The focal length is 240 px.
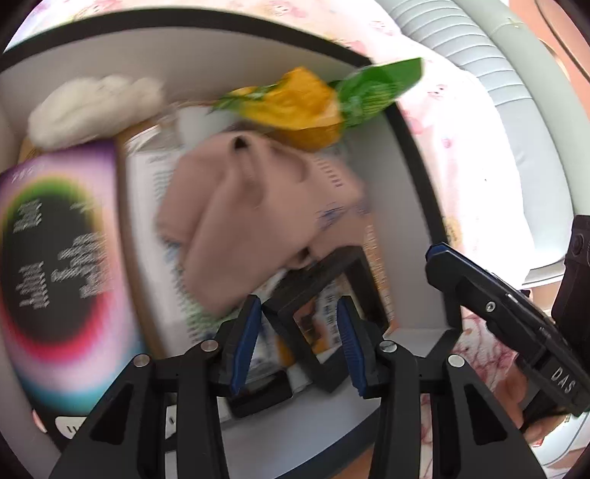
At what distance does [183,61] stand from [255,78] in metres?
0.053

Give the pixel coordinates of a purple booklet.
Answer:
(58, 257)

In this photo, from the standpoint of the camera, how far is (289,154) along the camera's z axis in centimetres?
13.0

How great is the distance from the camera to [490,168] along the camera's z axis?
0.936ft

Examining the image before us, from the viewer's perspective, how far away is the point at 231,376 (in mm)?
63

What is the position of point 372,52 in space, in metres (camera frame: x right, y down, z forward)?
(0.128, -0.314, 0.283)

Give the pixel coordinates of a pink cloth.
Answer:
[253,207]

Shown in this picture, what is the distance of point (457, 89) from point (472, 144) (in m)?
0.133

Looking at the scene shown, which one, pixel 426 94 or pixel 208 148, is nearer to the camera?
pixel 208 148

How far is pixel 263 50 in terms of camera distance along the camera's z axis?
0.107 metres

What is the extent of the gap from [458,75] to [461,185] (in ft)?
0.939

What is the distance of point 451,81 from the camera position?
30.2 cm

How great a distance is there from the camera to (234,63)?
4.32 inches

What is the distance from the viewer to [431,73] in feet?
0.983

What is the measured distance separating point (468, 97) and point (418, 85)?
131 mm

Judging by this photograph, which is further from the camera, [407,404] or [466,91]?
[466,91]

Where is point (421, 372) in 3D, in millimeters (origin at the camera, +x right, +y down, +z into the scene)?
(42, 45, 61)

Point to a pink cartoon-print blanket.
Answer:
(452, 119)

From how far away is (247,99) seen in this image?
0.121 m

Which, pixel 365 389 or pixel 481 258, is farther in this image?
pixel 481 258
